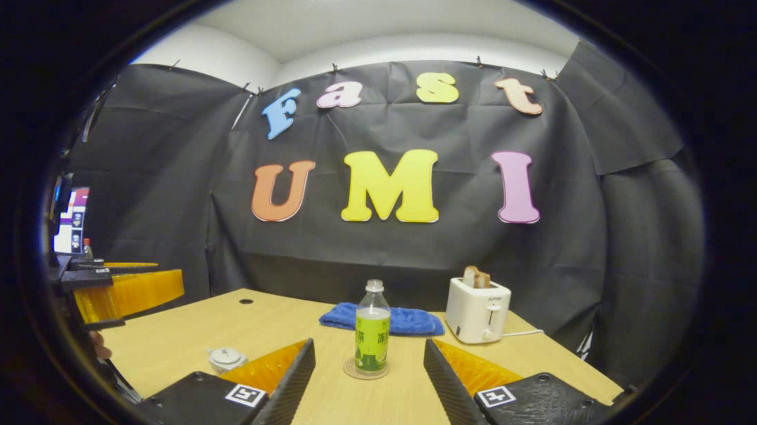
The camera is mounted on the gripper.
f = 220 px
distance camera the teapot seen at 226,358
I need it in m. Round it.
0.25
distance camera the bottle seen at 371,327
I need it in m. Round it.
0.35
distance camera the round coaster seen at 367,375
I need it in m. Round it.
0.36
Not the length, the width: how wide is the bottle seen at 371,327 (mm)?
57
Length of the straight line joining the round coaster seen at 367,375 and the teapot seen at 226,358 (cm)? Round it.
26
